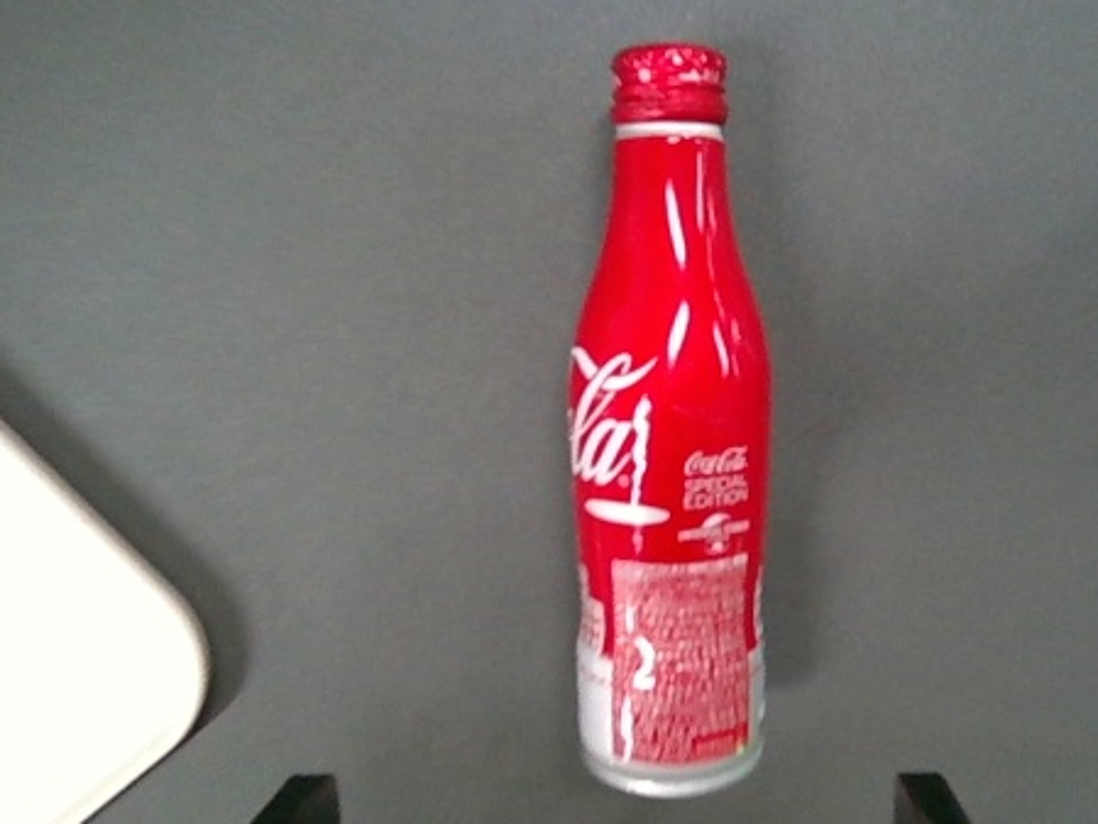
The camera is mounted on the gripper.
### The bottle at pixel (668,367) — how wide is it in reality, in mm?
50 mm

